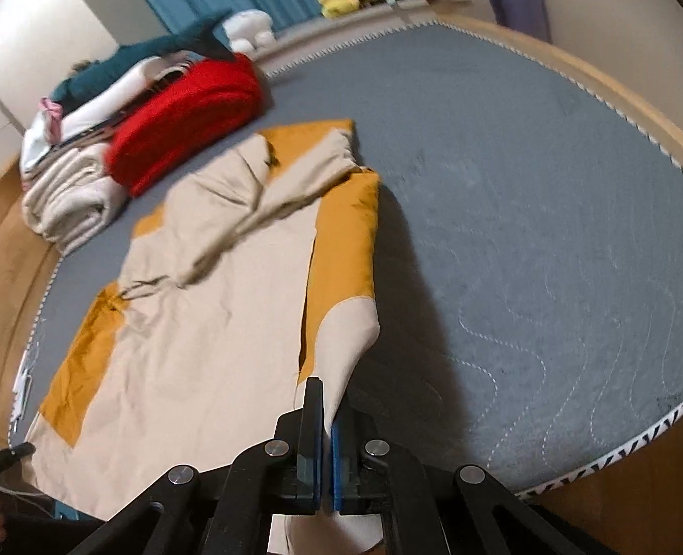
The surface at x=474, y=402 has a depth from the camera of 10 inches.
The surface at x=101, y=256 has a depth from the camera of 31 inches.
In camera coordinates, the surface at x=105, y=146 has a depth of 31 inches.
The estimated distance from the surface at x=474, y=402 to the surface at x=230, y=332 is 12 inches.
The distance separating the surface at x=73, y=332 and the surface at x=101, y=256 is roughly 11 inches.
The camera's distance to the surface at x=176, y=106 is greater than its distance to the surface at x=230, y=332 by 13 inches.
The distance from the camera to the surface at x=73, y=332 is 24 inches.
